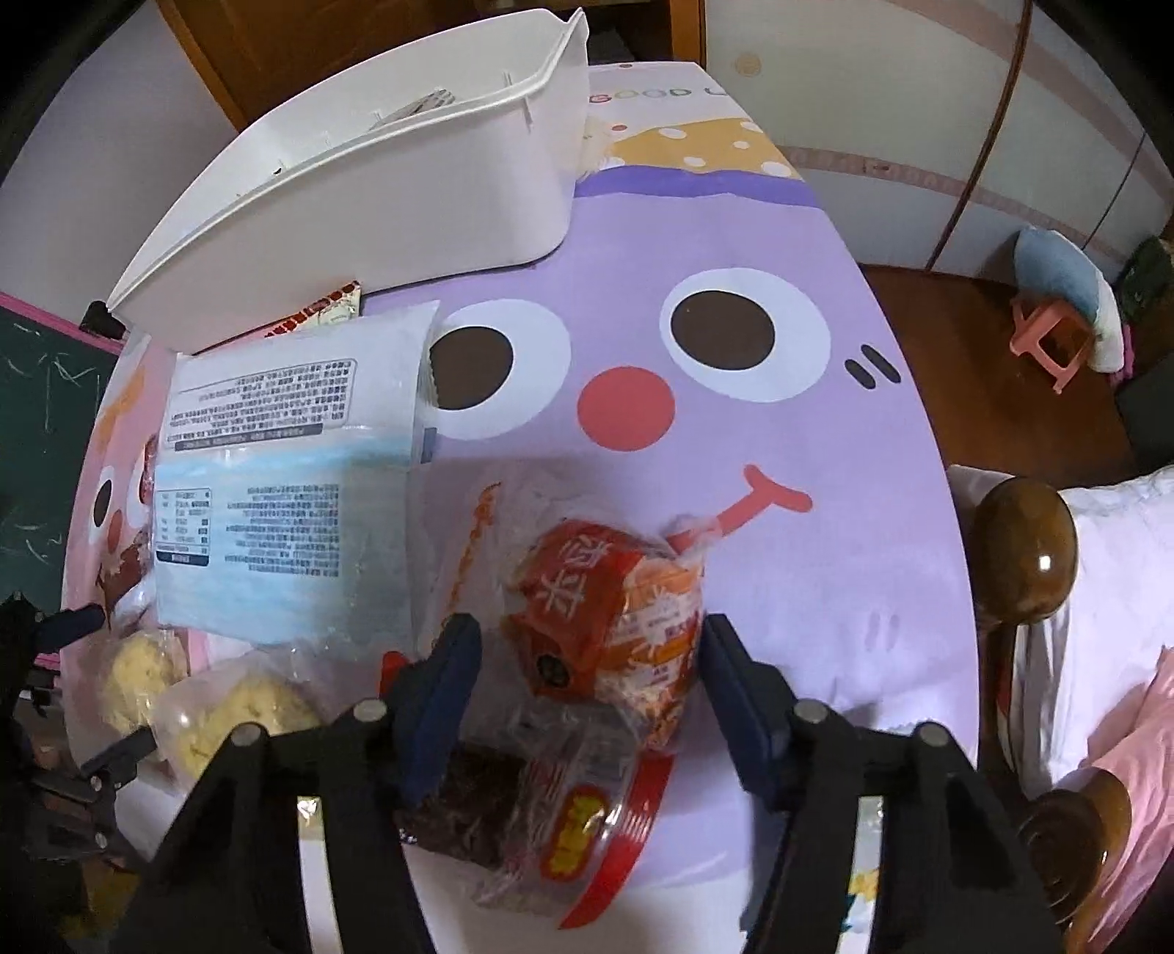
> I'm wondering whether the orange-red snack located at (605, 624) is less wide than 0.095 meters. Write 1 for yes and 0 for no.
1
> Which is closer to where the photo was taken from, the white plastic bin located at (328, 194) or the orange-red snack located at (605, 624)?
The orange-red snack.
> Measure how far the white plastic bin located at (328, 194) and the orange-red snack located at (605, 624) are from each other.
18.0 centimeters.
